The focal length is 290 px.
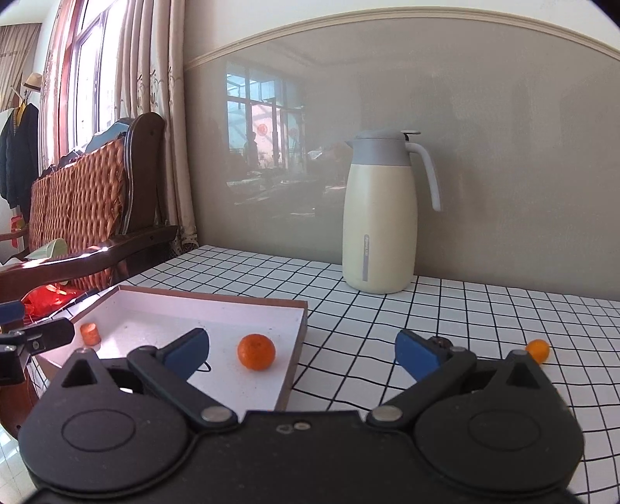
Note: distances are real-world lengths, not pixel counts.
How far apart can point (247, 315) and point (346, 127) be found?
418 mm

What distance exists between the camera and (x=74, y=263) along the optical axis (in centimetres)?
48.3

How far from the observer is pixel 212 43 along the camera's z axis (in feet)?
2.04

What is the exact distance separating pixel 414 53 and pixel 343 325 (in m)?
0.53

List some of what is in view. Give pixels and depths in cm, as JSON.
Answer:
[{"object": "tray", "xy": [219, 329], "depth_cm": 38.7}, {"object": "tablecloth", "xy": [484, 310], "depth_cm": 40.0}, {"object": "small orange", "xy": [538, 351], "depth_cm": 25.4}, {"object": "short orange stub", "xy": [90, 333], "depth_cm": 32.8}, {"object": "grey lid", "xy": [381, 151], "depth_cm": 41.3}]

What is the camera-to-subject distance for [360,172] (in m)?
0.44

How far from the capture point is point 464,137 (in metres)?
0.45

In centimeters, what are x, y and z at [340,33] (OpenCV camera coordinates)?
(8.1, -49.3, 47.1)

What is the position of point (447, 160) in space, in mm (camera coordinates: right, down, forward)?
(275, -196, 476)

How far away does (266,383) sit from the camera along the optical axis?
29.4 centimetres

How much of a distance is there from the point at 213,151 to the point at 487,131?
0.66 meters

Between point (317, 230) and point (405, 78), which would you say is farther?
point (317, 230)

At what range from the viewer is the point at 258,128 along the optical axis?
63.7cm

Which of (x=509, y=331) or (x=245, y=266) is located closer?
(x=509, y=331)

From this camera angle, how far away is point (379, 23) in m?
0.43

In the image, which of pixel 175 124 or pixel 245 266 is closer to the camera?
pixel 245 266

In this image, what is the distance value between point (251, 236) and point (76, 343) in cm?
50.7

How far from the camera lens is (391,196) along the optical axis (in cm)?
42.8
